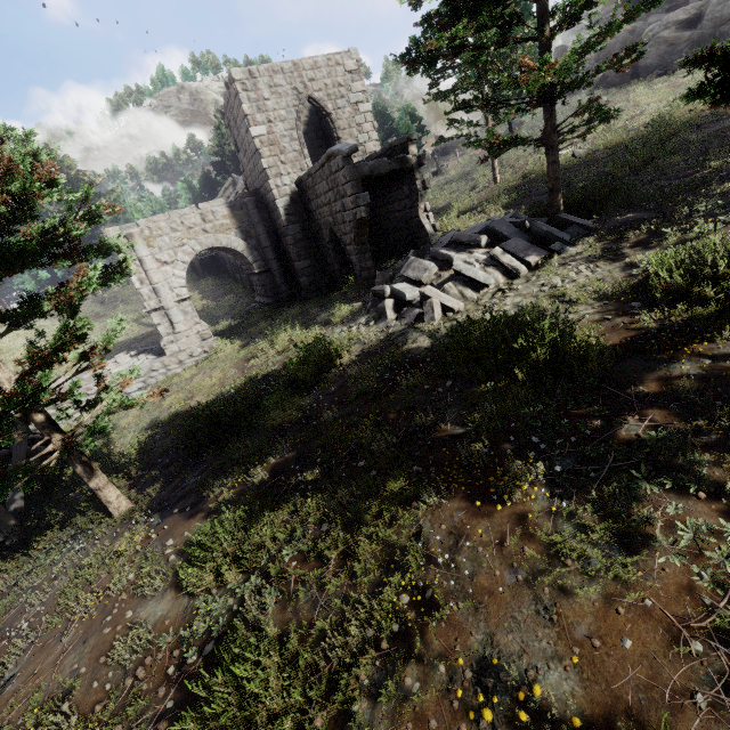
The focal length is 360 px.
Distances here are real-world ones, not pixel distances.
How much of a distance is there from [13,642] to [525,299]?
1090cm

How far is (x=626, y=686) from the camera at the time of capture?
2.47 meters

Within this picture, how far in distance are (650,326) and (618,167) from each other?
11.2 metres

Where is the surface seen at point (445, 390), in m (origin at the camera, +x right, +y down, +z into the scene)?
(1.38, 0.44, 6.26)

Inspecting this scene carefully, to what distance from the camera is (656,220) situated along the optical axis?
8.28 m

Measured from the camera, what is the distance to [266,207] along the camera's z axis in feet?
61.8

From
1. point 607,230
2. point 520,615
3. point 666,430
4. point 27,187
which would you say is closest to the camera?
point 520,615

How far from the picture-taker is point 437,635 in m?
3.08

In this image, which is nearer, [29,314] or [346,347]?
[29,314]

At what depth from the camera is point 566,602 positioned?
2.91 metres

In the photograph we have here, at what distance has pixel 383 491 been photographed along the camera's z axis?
4762 mm

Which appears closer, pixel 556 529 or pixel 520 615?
pixel 520 615

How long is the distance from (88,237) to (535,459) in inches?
1912

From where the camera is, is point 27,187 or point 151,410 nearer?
point 27,187

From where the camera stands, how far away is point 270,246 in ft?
63.5

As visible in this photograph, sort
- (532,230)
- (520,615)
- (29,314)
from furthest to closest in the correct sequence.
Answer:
(532,230)
(29,314)
(520,615)

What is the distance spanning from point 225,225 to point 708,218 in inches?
717

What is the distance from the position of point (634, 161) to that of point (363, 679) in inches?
647

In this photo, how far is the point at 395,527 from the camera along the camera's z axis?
13.7ft

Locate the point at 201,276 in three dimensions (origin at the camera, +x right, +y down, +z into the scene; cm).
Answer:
(-1551, -838, 3459)

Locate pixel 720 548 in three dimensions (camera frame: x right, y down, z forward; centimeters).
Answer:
(278, 143, 285)

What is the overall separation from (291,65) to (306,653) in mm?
20103

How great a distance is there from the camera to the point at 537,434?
443 cm
